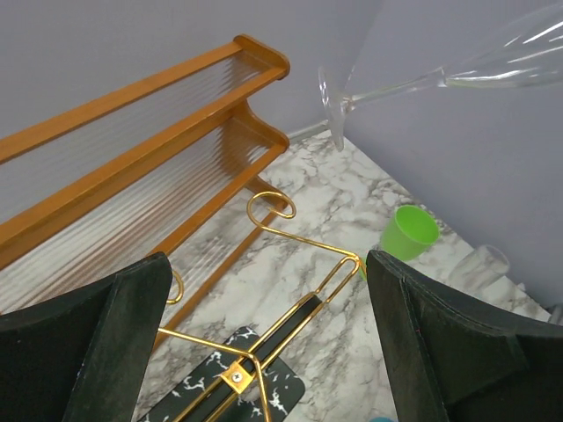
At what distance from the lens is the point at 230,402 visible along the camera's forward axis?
0.817 feet

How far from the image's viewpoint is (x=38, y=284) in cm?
49.7

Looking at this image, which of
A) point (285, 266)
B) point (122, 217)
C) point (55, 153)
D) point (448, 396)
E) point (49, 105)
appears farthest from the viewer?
point (285, 266)

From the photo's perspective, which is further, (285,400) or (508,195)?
(508,195)

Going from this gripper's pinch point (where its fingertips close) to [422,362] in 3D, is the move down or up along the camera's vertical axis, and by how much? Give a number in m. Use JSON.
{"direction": "down", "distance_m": 0.021}

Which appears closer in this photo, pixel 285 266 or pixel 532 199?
pixel 285 266

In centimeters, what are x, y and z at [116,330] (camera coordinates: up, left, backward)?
(-3.3, 4.9, -9.9)

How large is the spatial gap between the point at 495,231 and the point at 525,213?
83 mm

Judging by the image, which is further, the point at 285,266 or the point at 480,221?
the point at 480,221

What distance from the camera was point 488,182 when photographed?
81.2 centimetres

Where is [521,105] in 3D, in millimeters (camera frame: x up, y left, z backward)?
(227, -489, -706)

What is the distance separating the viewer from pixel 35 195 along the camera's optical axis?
0.320m

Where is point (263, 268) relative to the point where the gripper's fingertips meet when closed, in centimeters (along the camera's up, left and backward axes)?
(-8.2, 3.3, -50.4)

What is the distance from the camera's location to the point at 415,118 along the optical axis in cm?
87.3

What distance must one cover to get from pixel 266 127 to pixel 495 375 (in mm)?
617

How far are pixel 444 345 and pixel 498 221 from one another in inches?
35.30

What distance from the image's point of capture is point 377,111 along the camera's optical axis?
0.941 m

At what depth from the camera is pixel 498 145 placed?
30.19 inches

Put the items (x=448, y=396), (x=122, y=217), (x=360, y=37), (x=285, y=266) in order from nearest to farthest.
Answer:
1. (x=448, y=396)
2. (x=122, y=217)
3. (x=285, y=266)
4. (x=360, y=37)

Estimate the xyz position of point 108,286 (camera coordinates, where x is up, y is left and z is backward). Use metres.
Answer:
(-0.021, 0.051, -0.100)

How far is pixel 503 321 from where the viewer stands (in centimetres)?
7.2

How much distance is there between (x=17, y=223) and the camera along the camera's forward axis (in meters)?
0.278

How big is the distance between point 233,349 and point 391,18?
33.18 inches

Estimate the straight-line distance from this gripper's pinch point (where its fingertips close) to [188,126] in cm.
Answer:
30.5

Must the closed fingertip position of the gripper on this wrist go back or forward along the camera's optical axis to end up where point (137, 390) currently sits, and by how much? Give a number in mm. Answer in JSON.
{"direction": "back", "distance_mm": 34}

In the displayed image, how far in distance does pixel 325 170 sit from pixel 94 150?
23.52 inches

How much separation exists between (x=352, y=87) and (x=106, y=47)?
671mm
